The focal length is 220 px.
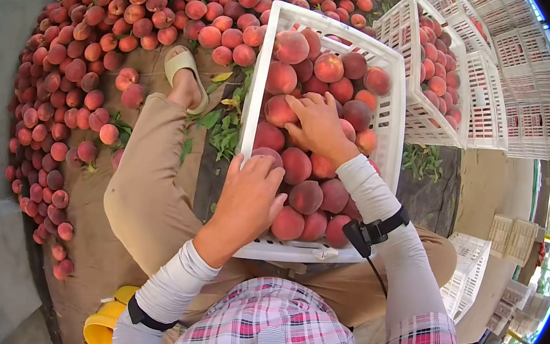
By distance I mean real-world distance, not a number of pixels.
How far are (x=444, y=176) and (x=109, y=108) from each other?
4.787 feet

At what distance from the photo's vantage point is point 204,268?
0.226m

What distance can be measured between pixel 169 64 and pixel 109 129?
269 mm

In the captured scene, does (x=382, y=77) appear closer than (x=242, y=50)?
Yes

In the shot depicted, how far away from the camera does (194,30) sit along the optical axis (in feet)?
1.754

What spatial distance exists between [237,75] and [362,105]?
376mm

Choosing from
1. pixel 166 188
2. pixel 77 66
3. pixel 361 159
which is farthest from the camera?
pixel 77 66

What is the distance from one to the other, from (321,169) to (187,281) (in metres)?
0.333

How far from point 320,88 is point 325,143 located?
0.227m

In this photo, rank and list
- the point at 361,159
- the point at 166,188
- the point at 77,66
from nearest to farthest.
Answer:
the point at 166,188 < the point at 361,159 < the point at 77,66

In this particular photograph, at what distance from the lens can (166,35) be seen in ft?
1.643

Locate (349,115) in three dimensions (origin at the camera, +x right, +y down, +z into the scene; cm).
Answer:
(17.1, -12.8, 46.1)

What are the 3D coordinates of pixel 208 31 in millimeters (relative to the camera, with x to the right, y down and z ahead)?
(-183, -412, 512)

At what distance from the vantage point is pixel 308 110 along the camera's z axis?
1.180 ft

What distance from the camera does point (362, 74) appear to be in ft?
1.485

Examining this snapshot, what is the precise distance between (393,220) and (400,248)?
0.147ft

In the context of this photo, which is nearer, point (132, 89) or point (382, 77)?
point (382, 77)

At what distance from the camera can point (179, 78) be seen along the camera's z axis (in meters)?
0.491

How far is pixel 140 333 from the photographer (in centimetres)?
18.9

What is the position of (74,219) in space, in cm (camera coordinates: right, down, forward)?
(-71.3, 17.4, 50.9)

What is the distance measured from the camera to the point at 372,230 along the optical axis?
0.307 m

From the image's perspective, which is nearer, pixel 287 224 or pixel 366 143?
pixel 287 224

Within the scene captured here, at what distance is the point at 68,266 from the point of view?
497 millimetres
